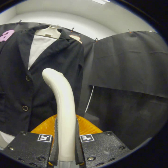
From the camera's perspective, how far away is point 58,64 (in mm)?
267

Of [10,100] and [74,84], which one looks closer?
[10,100]

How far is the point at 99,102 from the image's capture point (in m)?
0.816

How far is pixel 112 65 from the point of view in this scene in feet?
2.186

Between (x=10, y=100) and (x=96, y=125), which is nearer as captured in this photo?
(x=10, y=100)

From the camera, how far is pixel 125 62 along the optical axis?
1.821ft

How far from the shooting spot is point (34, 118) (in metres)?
0.211

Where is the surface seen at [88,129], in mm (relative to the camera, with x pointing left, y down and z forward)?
(-10, 71, 85)

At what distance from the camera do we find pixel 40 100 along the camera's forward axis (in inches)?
8.84

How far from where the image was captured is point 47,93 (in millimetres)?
243

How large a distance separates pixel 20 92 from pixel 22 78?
0.186 feet

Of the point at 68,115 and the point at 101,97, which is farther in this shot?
the point at 101,97

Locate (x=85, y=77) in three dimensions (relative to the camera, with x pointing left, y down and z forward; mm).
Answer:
(-20, -95, 910)

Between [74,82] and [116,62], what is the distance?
526 millimetres

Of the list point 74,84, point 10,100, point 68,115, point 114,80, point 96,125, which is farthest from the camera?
point 96,125

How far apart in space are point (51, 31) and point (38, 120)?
0.481 metres

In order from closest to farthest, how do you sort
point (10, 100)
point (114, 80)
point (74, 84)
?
point (10, 100)
point (74, 84)
point (114, 80)

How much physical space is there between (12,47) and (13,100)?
24.8 cm

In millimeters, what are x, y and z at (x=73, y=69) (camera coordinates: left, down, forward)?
(43, -69, 309)

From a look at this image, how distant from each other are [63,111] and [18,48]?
0.303 meters

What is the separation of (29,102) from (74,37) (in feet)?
3.207

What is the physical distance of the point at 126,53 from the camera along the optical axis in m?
0.543

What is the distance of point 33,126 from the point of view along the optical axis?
20.0 cm
